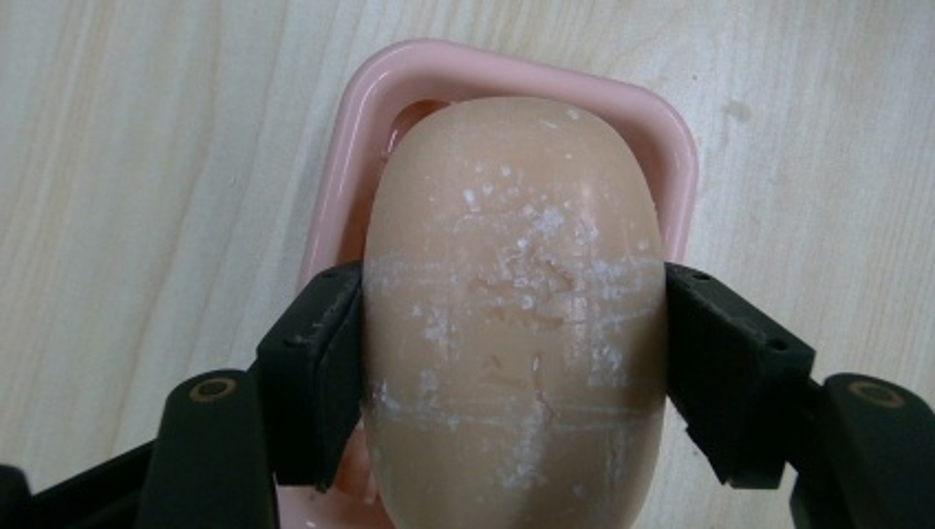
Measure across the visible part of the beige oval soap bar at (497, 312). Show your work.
Real span: about 5.0 cm
Edge pixels: (367, 312), (664, 312)
Span in pixels = 664 - 367 = 297 px
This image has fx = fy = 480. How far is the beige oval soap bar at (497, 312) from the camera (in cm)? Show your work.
Distance from the camera = focal length * real span / span in pixels = 480 * 5.0 / 297 = 8.1 cm
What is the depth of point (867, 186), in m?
0.145
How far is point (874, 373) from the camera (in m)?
0.145
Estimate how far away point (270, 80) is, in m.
0.138
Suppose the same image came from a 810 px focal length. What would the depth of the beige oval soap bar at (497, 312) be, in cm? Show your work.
Distance from the camera = focal length * real span / span in pixels = 810 * 5.0 / 297 = 13.6 cm
